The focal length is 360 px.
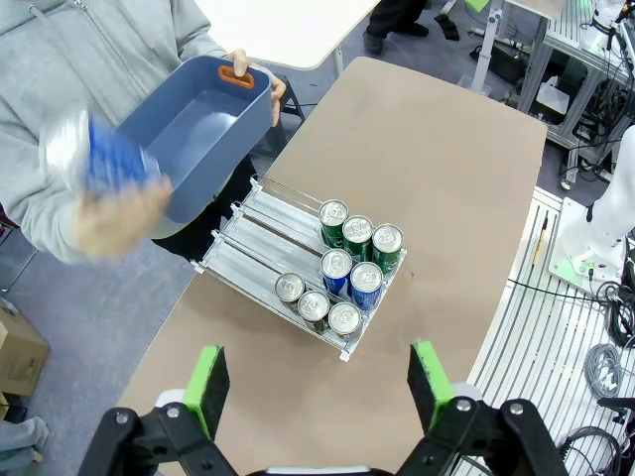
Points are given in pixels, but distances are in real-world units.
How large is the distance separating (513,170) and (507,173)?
0.068 ft

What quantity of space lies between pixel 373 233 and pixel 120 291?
1.690 metres

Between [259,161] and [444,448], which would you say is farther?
[259,161]

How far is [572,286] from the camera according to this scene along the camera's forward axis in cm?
76.6

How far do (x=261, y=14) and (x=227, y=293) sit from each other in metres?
1.071

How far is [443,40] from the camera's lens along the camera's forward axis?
231.9 cm

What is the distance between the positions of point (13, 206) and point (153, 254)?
4.833ft

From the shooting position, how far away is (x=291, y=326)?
68.4cm

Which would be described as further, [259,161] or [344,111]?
[259,161]

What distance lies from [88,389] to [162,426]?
2.011 metres

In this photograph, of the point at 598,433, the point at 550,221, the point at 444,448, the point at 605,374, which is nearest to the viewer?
the point at 444,448

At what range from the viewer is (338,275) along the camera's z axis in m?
0.565

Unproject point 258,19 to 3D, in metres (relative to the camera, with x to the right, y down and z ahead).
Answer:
(-0.226, -0.833, 1.151)

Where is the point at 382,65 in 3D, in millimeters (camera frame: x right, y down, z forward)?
(187, -515, 954)

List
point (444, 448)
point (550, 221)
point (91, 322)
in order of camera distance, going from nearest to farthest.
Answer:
point (444, 448)
point (550, 221)
point (91, 322)

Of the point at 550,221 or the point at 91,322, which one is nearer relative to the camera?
the point at 550,221

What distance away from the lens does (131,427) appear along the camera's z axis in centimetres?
8.2

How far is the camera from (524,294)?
0.780 meters

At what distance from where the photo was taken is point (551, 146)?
179.9 cm

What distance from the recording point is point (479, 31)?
2.295 m

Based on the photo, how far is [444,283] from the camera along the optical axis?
0.683 meters

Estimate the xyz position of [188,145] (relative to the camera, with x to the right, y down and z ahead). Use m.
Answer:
(-0.236, -0.173, 0.601)

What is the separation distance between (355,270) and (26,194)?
549 mm
